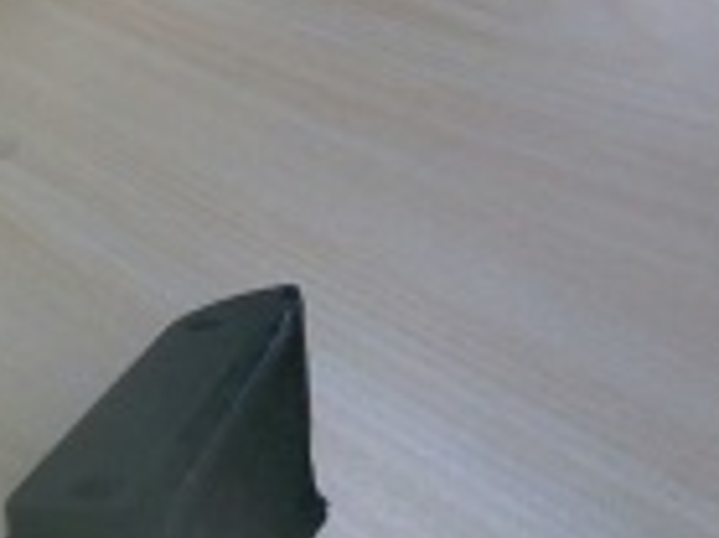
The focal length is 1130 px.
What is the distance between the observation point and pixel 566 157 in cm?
20.5

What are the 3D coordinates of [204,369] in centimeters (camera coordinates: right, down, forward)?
(-1.1, 0.8, 8.7)

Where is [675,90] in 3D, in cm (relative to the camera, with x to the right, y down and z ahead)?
(6.0, -3.4, 20.8)

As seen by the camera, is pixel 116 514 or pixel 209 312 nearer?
pixel 116 514

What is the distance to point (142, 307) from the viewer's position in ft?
0.696

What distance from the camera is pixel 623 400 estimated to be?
16.7cm

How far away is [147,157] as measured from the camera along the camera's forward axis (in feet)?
0.787

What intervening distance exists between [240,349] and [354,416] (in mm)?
93

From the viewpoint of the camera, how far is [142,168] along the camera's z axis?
0.781 ft

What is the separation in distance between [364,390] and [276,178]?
0.186 feet

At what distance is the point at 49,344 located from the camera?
0.212 metres

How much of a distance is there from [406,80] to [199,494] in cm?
16.6

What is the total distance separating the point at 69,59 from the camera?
0.272m

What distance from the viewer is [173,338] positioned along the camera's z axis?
0.307 ft

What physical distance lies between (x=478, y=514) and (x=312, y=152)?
0.295 ft

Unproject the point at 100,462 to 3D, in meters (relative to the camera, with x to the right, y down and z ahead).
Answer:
(-0.016, 0.012, 0.075)

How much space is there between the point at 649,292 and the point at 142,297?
92mm

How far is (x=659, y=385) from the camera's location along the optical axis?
0.167m

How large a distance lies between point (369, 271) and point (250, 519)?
0.116 meters
